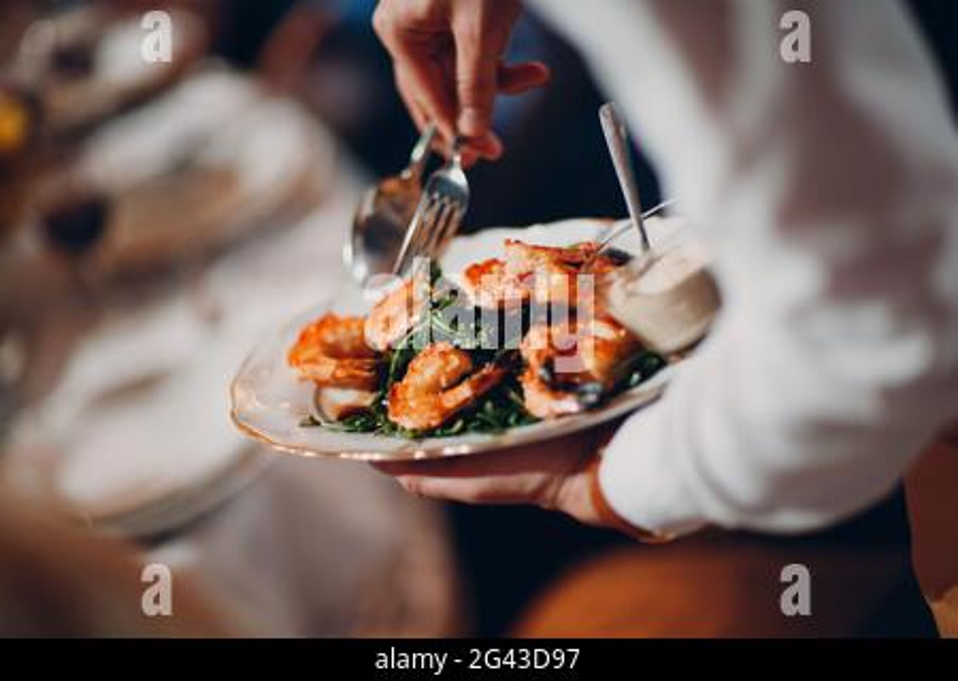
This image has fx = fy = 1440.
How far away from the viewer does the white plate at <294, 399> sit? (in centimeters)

About 78.7 centimeters from the camera.

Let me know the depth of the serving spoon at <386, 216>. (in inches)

The camera is 33.7 inches from the serving spoon at <386, 216>.

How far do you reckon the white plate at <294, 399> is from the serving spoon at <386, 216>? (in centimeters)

I get 13.4 centimeters.

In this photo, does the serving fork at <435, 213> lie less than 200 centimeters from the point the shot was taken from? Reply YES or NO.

YES

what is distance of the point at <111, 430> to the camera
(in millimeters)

Somewhere near 1118 millimeters.

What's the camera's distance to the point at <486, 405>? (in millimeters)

Estimated at 730 millimeters.

